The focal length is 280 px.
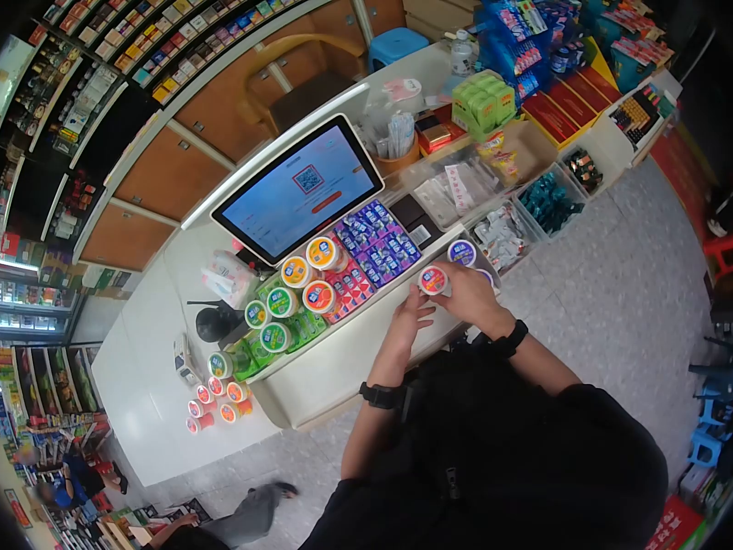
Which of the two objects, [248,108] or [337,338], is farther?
[248,108]

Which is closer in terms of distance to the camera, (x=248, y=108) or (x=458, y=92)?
(x=458, y=92)

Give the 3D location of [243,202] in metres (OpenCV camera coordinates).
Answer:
(-0.185, -0.109, 0.385)

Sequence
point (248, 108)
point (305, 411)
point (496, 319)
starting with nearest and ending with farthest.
point (496, 319), point (305, 411), point (248, 108)

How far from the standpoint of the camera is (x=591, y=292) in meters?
1.273

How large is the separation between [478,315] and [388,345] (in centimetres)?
14.5

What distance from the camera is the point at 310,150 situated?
377 millimetres

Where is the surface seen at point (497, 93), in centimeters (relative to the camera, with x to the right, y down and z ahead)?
(27.2, -37.9, 45.1)

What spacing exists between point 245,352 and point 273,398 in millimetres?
173

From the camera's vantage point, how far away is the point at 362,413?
402mm

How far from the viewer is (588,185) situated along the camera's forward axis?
27.85 inches

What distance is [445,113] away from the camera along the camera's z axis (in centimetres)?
54.8

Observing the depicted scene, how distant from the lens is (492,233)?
645 mm

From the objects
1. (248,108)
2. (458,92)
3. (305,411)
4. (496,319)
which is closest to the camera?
(496,319)

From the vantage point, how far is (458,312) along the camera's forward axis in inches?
16.96

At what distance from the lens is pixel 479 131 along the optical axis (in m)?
0.503

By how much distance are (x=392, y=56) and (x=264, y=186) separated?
4.419 ft

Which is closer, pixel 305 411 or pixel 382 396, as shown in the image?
pixel 382 396

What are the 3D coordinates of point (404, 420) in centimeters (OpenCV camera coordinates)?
(6.0, 22.8, 39.8)

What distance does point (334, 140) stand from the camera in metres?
0.380

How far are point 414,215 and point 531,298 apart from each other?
45.45 inches

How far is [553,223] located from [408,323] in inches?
20.98

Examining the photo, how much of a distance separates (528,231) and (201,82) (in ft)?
5.134
